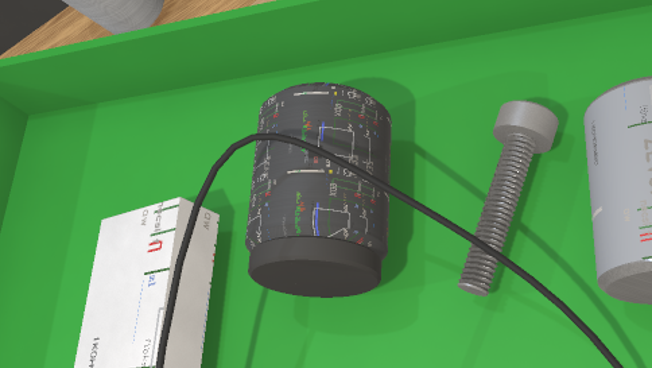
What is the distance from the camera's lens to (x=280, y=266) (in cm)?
44.2

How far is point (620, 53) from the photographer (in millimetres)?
495

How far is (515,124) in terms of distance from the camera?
1.514 ft

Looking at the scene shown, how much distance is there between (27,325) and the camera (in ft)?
1.96

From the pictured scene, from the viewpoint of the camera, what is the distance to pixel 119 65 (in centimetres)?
61.1

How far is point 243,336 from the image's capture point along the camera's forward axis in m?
0.52

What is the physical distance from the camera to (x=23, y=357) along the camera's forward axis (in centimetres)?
58.7

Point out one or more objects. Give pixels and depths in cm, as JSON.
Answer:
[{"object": "jar", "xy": [315, 198], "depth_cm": 43.8}, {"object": "box", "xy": [136, 326], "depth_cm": 49.3}, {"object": "bolt", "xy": [522, 143], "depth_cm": 46.6}]

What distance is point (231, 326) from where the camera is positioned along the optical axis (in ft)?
1.73
